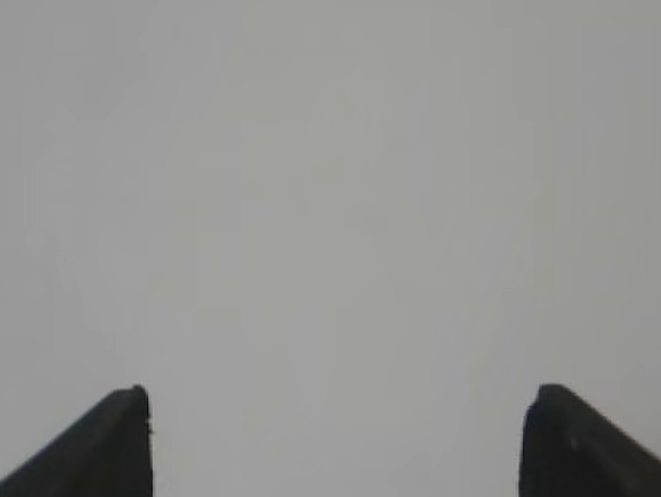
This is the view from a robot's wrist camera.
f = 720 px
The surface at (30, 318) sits 442 millimetres from the camera.
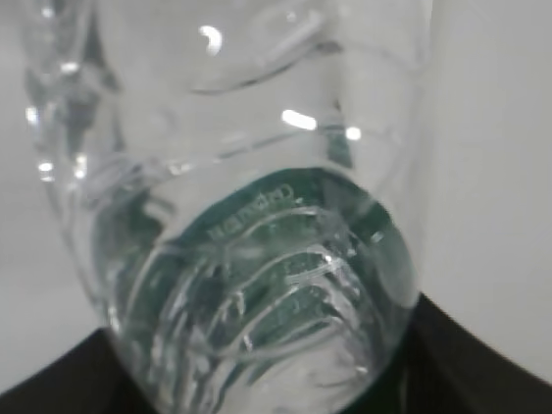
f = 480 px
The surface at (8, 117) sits 229 millimetres from the camera.
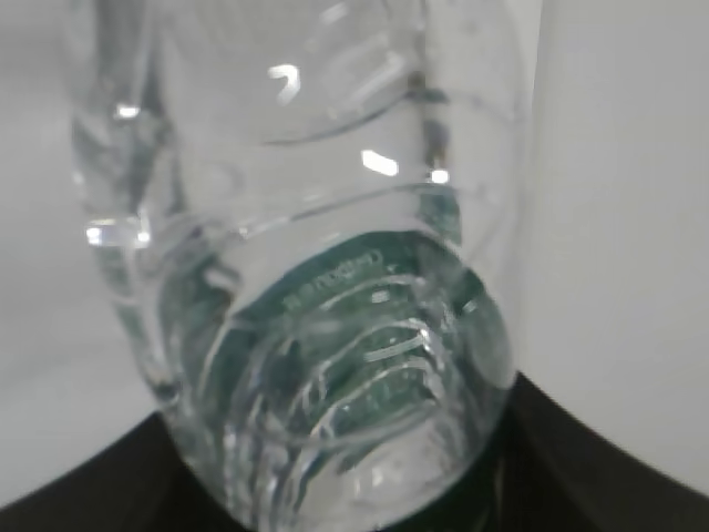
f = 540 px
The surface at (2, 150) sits 212 millimetres from the camera.
